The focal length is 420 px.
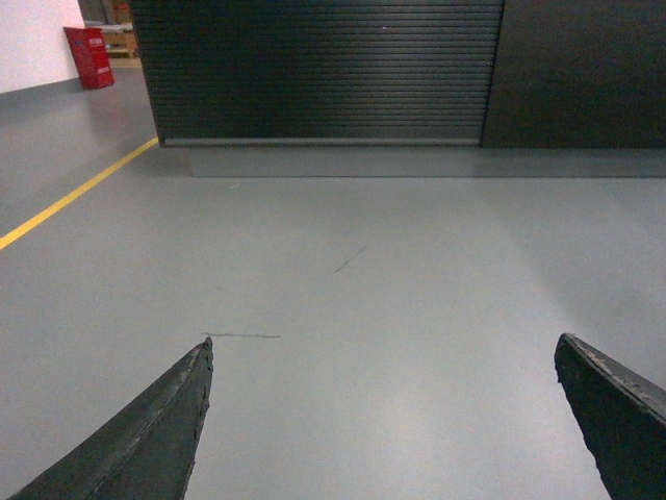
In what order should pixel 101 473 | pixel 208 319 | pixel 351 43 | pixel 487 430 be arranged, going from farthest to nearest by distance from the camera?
pixel 351 43, pixel 208 319, pixel 487 430, pixel 101 473

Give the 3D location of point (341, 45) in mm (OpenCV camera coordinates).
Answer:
(3, -804, 1562)

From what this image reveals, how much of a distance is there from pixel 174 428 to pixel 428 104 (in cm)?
174.8

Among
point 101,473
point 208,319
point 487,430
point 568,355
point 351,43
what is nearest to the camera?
point 101,473

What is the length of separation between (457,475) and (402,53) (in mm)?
1438

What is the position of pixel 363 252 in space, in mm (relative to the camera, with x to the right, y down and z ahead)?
(71, -20, 1306)

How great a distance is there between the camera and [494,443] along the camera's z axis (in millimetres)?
738

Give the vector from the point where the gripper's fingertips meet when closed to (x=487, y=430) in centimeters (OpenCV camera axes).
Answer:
(25.8, 29.1, 65.9)

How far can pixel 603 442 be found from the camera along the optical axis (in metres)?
0.085

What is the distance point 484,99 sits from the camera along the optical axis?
164.4 cm

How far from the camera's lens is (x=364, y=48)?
5.140ft

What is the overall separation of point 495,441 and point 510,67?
4.553 ft

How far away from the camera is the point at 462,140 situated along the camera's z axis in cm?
172.4

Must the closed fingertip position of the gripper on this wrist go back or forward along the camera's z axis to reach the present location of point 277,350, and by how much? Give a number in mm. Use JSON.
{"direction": "forward", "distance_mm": 833}

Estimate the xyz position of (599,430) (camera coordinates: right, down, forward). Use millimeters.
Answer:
(53, 35, 85)

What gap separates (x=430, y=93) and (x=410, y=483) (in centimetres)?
142.1

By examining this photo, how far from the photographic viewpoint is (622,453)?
7.9 centimetres

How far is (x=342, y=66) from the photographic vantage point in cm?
159.7

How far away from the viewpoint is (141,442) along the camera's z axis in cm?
7.1

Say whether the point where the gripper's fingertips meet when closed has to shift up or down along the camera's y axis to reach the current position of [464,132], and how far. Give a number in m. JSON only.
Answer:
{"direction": "up", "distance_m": 0.541}

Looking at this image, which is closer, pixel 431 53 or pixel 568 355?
pixel 568 355

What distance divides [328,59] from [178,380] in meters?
1.696

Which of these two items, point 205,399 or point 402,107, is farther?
point 402,107

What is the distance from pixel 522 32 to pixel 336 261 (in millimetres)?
1103

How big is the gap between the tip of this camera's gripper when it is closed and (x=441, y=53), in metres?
1.711

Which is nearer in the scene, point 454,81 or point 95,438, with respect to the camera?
point 95,438

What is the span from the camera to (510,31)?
1.514 meters
